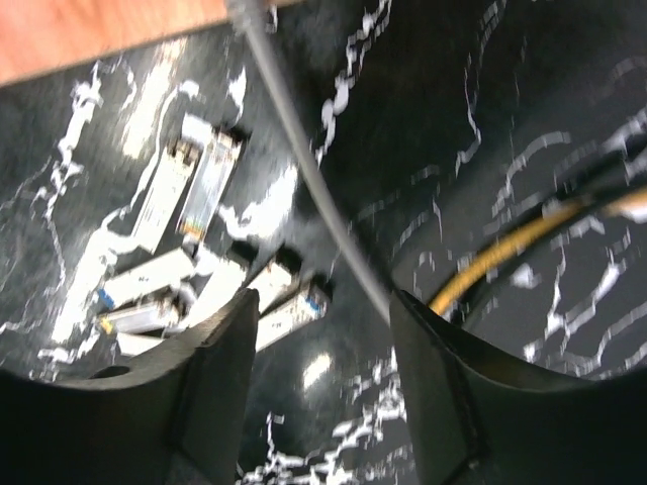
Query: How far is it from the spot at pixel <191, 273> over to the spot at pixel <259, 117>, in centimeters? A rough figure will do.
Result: Roughly 9cm.
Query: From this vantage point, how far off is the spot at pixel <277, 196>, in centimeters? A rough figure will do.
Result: Roughly 18cm.
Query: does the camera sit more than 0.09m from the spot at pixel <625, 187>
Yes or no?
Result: Yes.
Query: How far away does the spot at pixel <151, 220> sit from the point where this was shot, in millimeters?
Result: Roughly 184mm.
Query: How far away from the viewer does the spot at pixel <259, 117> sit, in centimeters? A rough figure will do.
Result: Roughly 16cm.
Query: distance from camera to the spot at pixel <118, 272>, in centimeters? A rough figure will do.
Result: Roughly 21cm.
